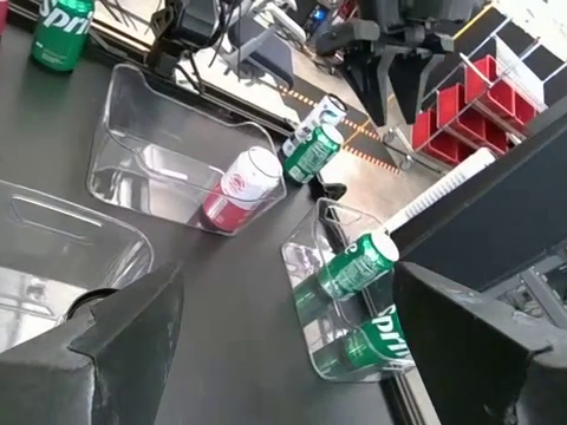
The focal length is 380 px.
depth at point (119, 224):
33 centimetres.
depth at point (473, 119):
377 centimetres.
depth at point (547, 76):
363 centimetres.
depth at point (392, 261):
57 centimetres.
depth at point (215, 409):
39 centimetres.
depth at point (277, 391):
46 centimetres.
